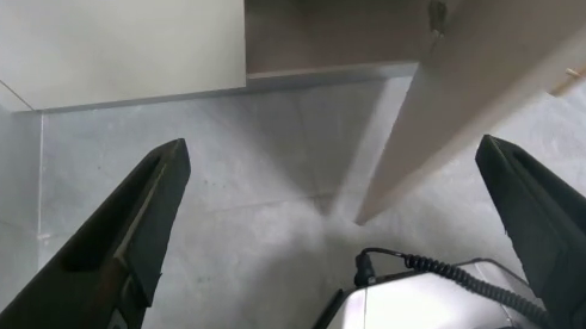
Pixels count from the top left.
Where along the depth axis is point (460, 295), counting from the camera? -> 55.3 centimetres or so.
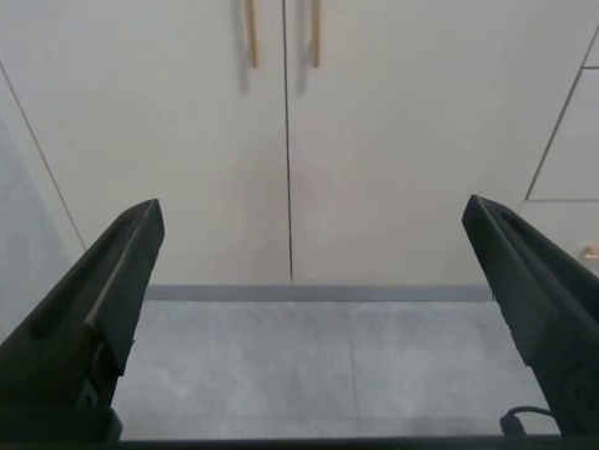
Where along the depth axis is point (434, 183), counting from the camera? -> 68.6 centimetres or so.
